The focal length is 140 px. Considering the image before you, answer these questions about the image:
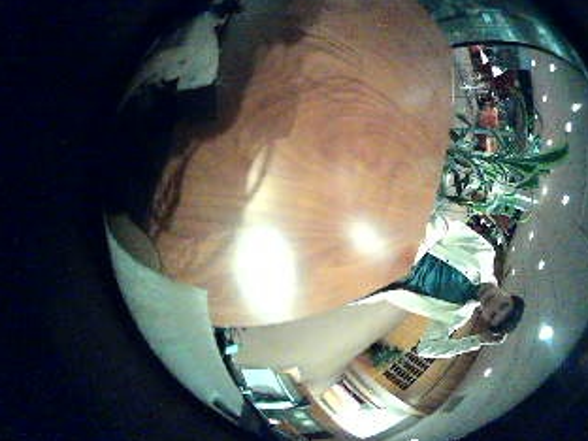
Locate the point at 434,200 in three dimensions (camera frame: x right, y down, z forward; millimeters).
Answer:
(248, -27, 168)

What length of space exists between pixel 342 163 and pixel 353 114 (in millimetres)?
45

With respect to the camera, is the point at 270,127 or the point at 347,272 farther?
the point at 347,272

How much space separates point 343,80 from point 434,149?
0.185 m

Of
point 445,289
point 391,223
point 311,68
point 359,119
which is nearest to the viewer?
point 311,68

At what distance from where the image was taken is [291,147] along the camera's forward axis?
9.6 centimetres

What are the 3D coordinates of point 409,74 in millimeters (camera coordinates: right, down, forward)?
(117, -178, 71)

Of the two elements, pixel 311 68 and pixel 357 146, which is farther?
pixel 357 146

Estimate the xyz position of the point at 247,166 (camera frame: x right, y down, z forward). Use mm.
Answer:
(-33, -34, 96)

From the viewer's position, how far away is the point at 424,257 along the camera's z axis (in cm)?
44.4

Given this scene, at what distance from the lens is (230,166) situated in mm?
94

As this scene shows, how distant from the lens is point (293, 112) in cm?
8.6

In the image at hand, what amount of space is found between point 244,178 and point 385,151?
5.19 inches

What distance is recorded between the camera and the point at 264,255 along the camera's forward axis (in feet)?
0.412

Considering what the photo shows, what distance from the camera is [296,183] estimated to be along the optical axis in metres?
0.108

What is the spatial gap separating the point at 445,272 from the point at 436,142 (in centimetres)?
59.7

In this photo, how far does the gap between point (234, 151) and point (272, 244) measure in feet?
0.241

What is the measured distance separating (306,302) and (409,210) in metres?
0.188

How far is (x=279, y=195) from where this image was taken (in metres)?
0.109

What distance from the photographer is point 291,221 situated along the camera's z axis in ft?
0.392

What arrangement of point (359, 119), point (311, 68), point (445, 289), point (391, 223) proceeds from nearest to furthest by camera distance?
point (311, 68) < point (359, 119) < point (391, 223) < point (445, 289)

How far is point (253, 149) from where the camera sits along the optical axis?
3.64 inches
